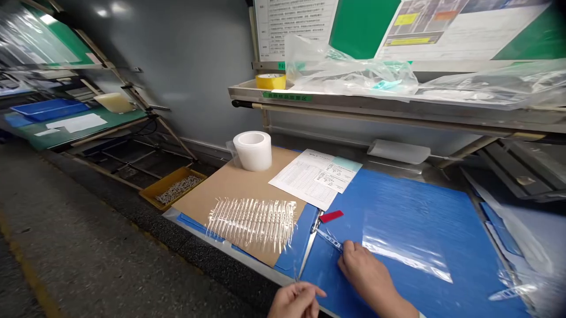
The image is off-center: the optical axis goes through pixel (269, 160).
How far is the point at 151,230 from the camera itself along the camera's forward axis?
4.028 ft

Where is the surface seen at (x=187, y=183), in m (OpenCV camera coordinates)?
(-0.923, 0.341, 1.570)

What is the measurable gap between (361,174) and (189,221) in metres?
0.605

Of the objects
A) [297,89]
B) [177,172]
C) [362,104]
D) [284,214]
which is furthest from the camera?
[177,172]

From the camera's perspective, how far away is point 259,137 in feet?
1.479

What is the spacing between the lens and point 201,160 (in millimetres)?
1718

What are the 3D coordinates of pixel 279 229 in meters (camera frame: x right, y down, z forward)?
(0.027, 0.240, 0.363)

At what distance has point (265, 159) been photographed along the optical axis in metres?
0.502

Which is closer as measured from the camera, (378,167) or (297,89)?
(297,89)

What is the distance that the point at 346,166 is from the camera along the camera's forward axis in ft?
1.785

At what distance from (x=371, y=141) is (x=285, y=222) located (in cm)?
56.7

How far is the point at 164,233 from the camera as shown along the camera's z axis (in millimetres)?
1193

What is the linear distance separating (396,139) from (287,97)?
513 millimetres

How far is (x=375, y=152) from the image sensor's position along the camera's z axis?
0.541 metres

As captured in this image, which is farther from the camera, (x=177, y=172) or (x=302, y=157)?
(x=177, y=172)

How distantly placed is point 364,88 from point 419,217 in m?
0.474

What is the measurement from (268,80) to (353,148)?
0.514m

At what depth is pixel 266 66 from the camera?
46.2 cm

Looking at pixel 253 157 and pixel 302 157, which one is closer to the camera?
pixel 253 157

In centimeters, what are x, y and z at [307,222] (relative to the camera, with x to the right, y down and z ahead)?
(10.4, 22.3, 37.8)

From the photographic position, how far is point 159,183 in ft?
4.691

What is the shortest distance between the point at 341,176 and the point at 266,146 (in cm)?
30.5

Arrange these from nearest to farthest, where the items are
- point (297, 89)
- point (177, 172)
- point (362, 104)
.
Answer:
point (362, 104), point (297, 89), point (177, 172)
